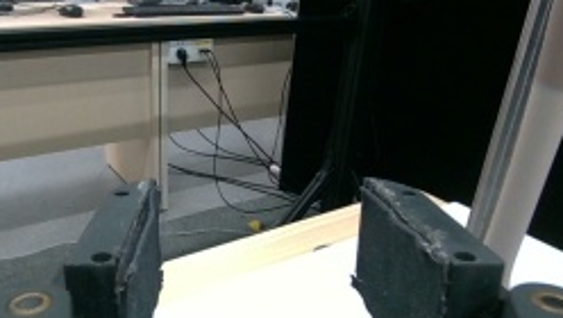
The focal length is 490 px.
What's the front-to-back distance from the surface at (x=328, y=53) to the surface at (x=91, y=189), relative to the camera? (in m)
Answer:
0.51 m
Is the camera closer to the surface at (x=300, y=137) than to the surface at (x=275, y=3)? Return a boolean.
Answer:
true
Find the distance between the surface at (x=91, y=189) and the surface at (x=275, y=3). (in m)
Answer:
1.10 m
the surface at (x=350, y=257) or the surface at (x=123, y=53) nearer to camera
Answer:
the surface at (x=350, y=257)
